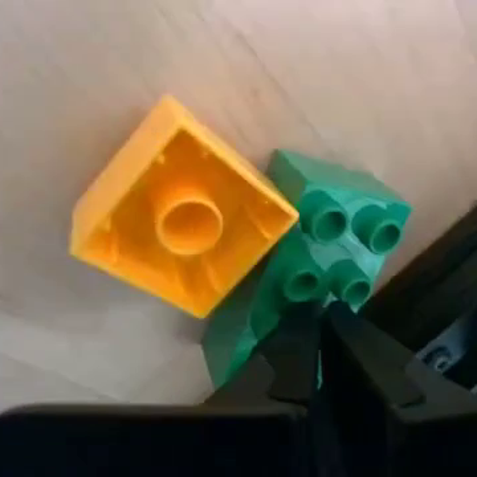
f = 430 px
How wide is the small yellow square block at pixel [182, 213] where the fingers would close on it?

Maybe 3.5 centimeters.

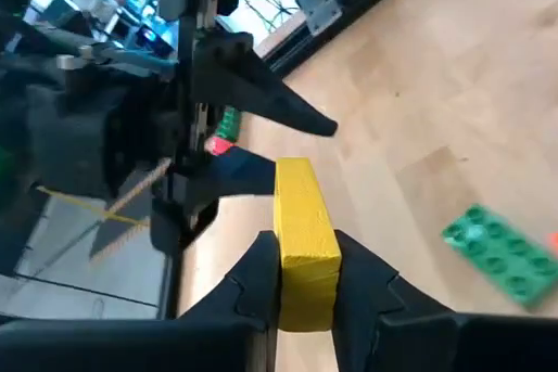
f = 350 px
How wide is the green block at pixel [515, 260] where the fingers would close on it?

Maybe 3.1 centimeters.

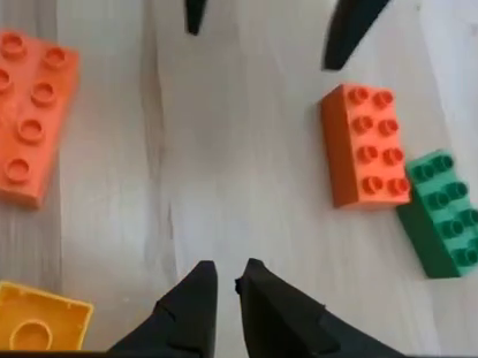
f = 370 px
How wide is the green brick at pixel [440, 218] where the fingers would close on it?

Maybe 3.6 centimeters.

